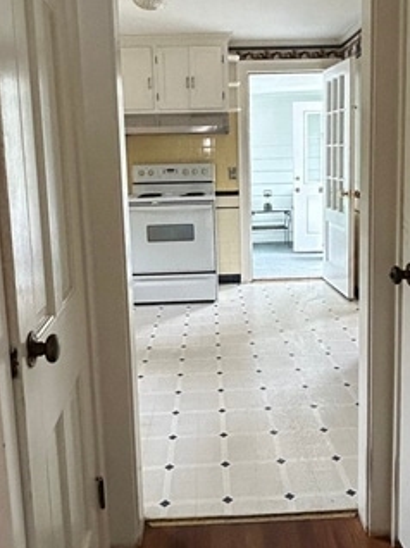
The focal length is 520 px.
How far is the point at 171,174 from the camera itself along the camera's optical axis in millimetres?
4467

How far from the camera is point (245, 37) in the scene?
14.3 ft

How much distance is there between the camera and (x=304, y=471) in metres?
2.16

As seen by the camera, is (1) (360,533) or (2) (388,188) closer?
(2) (388,188)

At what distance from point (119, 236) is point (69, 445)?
0.60m

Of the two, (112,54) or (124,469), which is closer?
(112,54)

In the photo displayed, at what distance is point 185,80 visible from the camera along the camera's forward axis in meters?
4.24

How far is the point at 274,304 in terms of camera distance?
4412mm

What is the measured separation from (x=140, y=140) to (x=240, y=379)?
2594 millimetres

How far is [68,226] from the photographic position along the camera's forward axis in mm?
1363

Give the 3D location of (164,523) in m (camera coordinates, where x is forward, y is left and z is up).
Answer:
(1.93, 0.13, -0.86)

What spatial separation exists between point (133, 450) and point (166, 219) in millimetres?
2867

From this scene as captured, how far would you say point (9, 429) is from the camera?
0.89m

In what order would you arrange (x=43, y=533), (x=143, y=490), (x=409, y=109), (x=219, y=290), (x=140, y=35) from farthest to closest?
(x=219, y=290)
(x=140, y=35)
(x=143, y=490)
(x=409, y=109)
(x=43, y=533)

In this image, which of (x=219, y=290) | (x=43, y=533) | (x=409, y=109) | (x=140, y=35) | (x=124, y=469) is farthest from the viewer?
(x=219, y=290)

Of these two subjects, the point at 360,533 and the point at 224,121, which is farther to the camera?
the point at 224,121

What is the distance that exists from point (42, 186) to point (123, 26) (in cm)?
336

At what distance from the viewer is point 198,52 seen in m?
4.19

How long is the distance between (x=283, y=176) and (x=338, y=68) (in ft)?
11.2

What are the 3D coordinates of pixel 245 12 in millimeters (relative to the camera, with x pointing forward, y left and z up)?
(3571, -300, 1899)

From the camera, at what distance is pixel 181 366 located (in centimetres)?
324

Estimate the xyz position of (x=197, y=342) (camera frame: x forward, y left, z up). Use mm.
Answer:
(3635, 38, -440)

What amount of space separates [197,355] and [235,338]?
384mm
